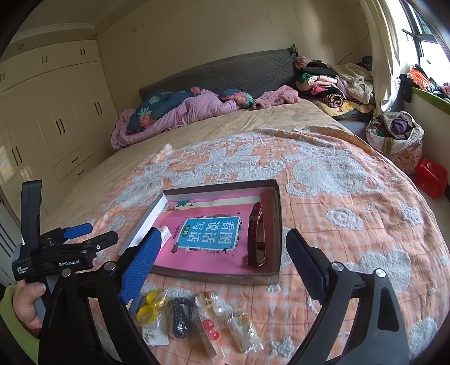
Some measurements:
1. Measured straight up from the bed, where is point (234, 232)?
0cm
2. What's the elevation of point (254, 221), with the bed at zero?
6cm
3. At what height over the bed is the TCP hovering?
15cm
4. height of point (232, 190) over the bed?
2cm
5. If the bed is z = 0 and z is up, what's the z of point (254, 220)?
7cm
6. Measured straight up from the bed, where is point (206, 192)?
2cm
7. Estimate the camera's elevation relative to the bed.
25cm
